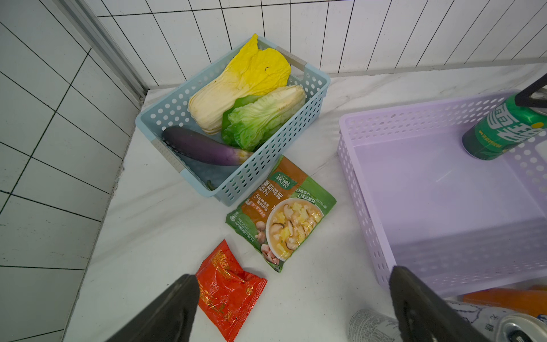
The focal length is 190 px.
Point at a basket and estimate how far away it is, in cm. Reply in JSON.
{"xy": [453, 211], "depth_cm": 32.5}
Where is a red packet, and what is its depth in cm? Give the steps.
Position in the image: (230, 287)
Endpoints: (200, 266), (249, 313)
Size in pixels = √((249 − 200)² + (313 − 266)²) = 68 px
Actual size ≈ 9.1 cm
Depth = focal length × actual size ÷ size in pixels = 190 × 9.1 ÷ 68 = 25.4 cm
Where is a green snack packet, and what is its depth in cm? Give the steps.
Position in the image: (283, 210)
Endpoints: (252, 244), (309, 177)
Size in pixels = √((309 − 252)² + (244 − 177)²) = 88 px
Actual size ≈ 14.3 cm
Depth = focal length × actual size ÷ size in pixels = 190 × 14.3 ÷ 88 = 30.9 cm
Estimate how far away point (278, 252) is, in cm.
29.5
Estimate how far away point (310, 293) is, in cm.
28.1
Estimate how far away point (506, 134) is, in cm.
30.4
